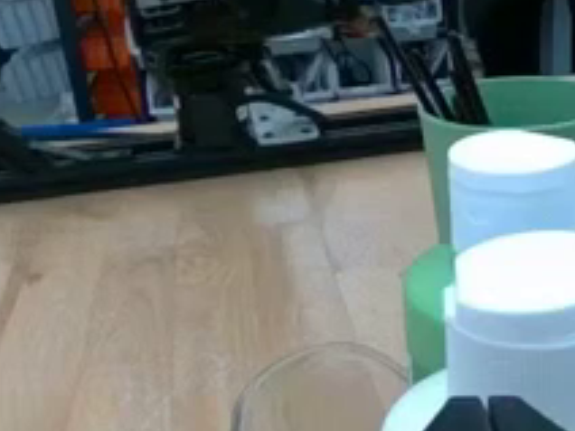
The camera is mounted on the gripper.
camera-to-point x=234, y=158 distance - 28 inches
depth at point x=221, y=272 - 21 inches
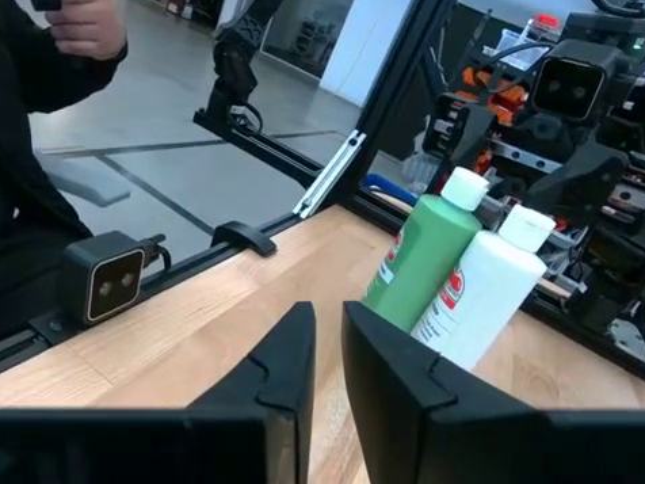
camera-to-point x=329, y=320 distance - 15 inches
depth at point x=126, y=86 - 139 inches
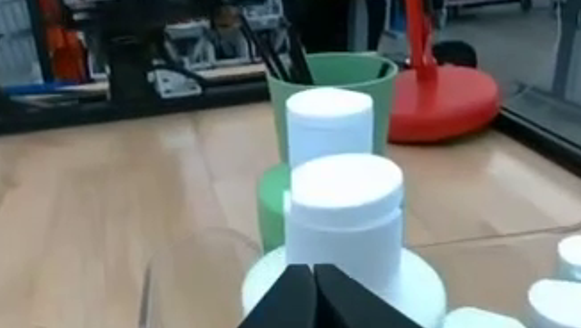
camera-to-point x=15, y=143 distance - 25 inches
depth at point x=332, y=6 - 98 inches
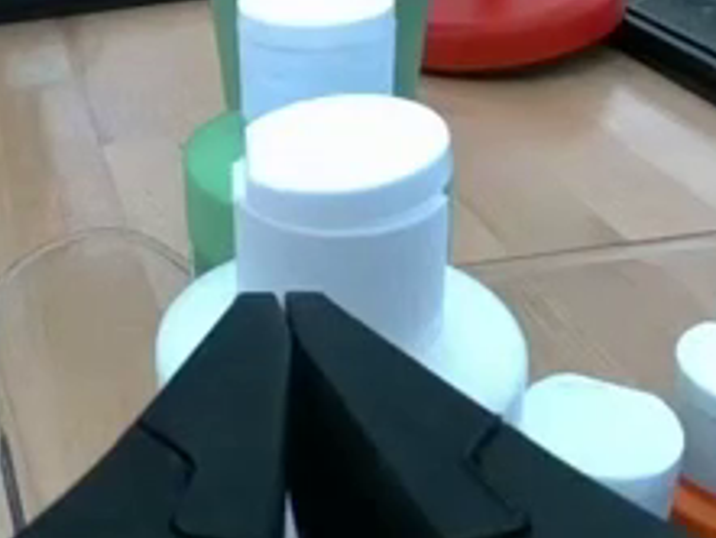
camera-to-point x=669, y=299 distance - 16 inches
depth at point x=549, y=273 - 16 inches
